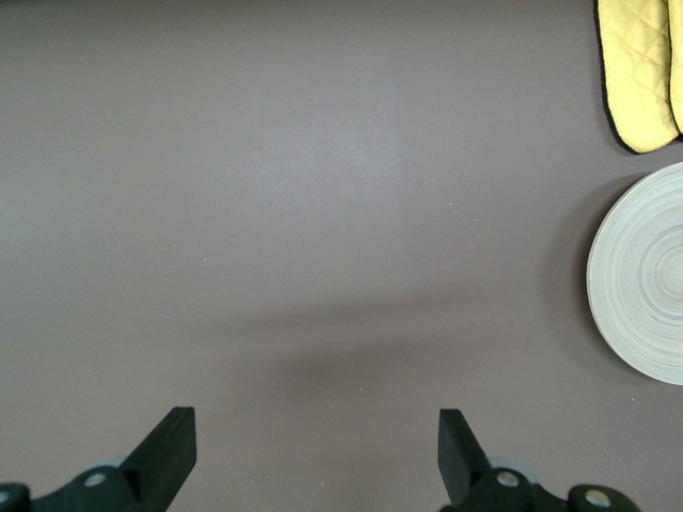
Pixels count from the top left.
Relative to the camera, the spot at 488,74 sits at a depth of 53.4 cm.
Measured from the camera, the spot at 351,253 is 55.6 cm away.
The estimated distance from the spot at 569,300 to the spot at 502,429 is 20.5 cm.
